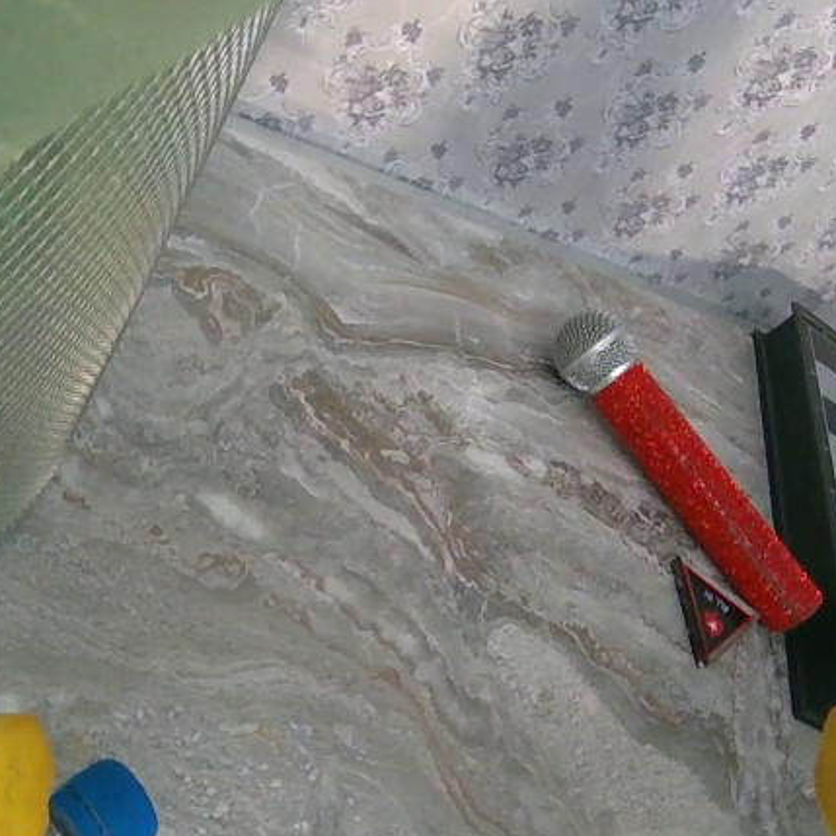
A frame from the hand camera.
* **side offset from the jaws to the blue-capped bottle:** 9.4 cm to the left
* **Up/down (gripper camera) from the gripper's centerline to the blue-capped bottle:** down
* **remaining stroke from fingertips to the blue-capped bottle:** 8.3 cm
